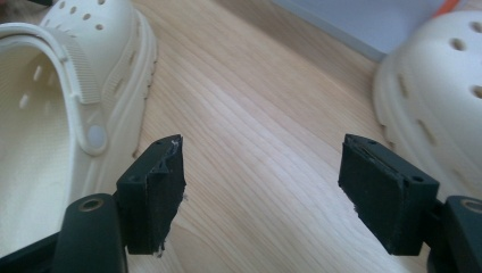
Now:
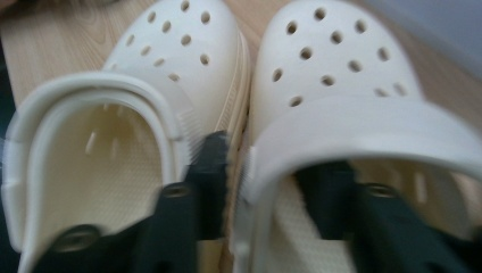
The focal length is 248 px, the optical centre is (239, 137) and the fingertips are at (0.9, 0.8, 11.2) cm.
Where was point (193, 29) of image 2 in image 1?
[91, 8]
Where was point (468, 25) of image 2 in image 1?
out of view
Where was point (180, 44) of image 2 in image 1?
[81, 20]
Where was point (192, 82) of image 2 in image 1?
[87, 39]
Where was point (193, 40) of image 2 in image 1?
[91, 16]
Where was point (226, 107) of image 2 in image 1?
[122, 61]
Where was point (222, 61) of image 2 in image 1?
[114, 29]
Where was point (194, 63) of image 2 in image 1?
[91, 29]
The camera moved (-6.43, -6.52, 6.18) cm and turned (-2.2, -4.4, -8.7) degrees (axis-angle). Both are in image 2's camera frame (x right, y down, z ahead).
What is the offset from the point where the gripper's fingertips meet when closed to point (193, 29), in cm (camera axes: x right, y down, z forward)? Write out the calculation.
In image 1: (91, 8)
Lens distortion: small
Without the rotation = (91, 8) rotated by (2.2, 4.4, 8.7) degrees = (134, -18)
Shift in x = 134 - 193 = -59 px
Pixels from centre = 134 - 239 = -105 px
Depth = (focal length * move right - pixels from centre * move ahead) / shift = (248 * (-6.43) - (-105) * 6.18) / (-59) = (-1594.64 - (-648.9)) / (-59) = -945.74 / (-59) = 16.0 cm
Right of the camera = (x - centre x) * depth / focal length = (193 - 239) * 16.0 / 248 = -3.0 cm
Down from the camera = (y - centre y) * depth / focal length = (29 - 137) * 16.0 / 248 = -7.0 cm
Offset = (right, down, depth) - fingertips = (-3.0, -7.0, 16.0) - (0.9, 0.8, 11.2) = (-3.9, -7.8, 4.8) cm
Between the fingers? no
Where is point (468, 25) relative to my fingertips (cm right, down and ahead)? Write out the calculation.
In image 1: out of view, so can't triangulate
Depth: about 19.8 cm
Right of the camera = (x - centre x) * depth / focal length = (468 - 239) * 19.8 / 248 = 18.3 cm
Down from the camera = (y - centre y) * depth / focal length = (25 - 137) * 19.8 / 248 = -8.9 cm
Offset = (right, down, depth) - fingertips = (18.3, -8.9, 19.8) - (0.9, 0.8, 11.2) = (17.4, -9.7, 8.6) cm
Between the fingers? no
